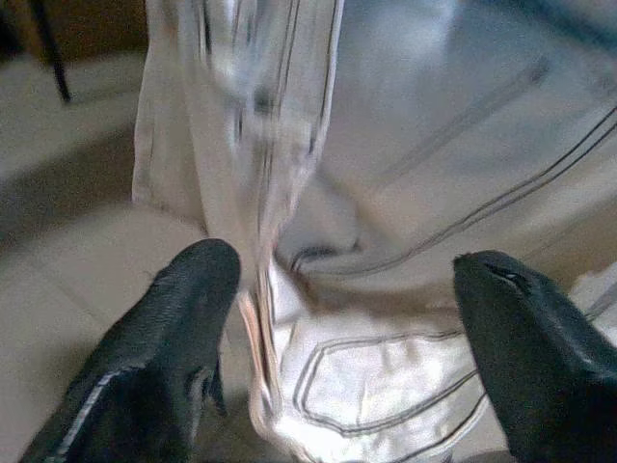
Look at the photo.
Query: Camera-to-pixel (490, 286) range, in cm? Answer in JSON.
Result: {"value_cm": 8.2}
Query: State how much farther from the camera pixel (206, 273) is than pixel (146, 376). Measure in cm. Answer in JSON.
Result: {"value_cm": 2.3}
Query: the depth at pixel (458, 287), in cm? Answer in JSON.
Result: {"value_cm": 10.0}
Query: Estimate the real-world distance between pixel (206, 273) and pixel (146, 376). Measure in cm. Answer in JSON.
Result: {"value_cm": 2.7}
